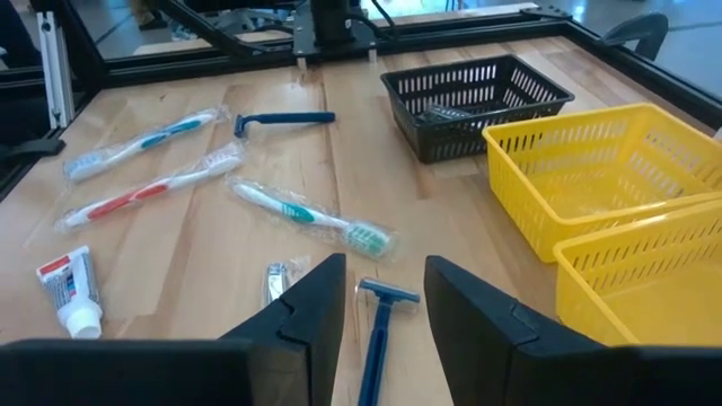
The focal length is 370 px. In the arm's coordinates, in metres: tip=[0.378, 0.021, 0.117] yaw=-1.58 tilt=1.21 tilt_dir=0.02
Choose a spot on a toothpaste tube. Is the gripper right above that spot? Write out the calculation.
Toothpaste tube: pixel (65, 275)
Spot straight below the gripper: below the image
Gap right in the image ~ -0.235 m
Gap up in the image ~ 0.095 m
Image right, in the arm's axes = (cos(yaw), sin(yaw)) = (cos(-1.58), sin(-1.58)) = (-0.009, -1.000)
Image up, in the arm's axes = (-sin(yaw), cos(yaw)) = (1.000, -0.009)
Move = gap right * image right + gap up * image up = -0.235 * (-0.009, -1.000) + 0.095 * (1.000, -0.009) = (0.097, 0.234) m
Goal = tip + move = (0.378, 0.021) + (0.097, 0.234) = (0.475, 0.255) m
Distance to move = sqrt(0.097**2 + 0.234**2) = 0.253 m
Lined up (within 0.02 m)? 0.253 >= 0.02, so no
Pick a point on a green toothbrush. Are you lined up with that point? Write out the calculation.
Green toothbrush: pixel (367, 238)
Spot straight below the gripper: below the image
Gap right in the image ~ -0.012 m
Gap up in the image ~ 0.126 m
Image right, in the arm's axes = (cos(yaw), sin(yaw)) = (cos(-1.58), sin(-1.58)) = (-0.009, -1.000)
Image up, in the arm's axes = (-sin(yaw), cos(yaw)) = (1.000, -0.009)
Move = gap right * image right + gap up * image up = -0.012 * (-0.009, -1.000) + 0.126 * (1.000, -0.009) = (0.126, 0.011) m
Goal = tip + move = (0.378, 0.021) + (0.126, 0.011) = (0.504, 0.032) m
Distance to move = sqrt(0.126**2 + 0.011**2) = 0.126 m
Lined up (within 0.02 m)? 0.126 >= 0.02, so no
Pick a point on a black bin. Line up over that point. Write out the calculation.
Black bin: pixel (494, 88)
Spot straight below the gripper: below the image
Gap right in the image ~ 0.139 m
Gap up in the image ~ 0.335 m
Image right, in the arm's axes = (cos(yaw), sin(yaw)) = (cos(-1.58), sin(-1.58)) = (-0.009, -1.000)
Image up, in the arm's axes = (-sin(yaw), cos(yaw)) = (1.000, -0.009)
Move = gap right * image right + gap up * image up = 0.139 * (-0.009, -1.000) + 0.335 * (1.000, -0.009) = (0.334, -0.142) m
Goal = tip + move = (0.378, 0.021) + (0.334, -0.142) = (0.712, -0.121) m
Distance to move = sqrt(0.334**2 + (-0.142)**2) = 0.363 m
Already lined up (within 0.02 m)? 0.363 >= 0.02, so no
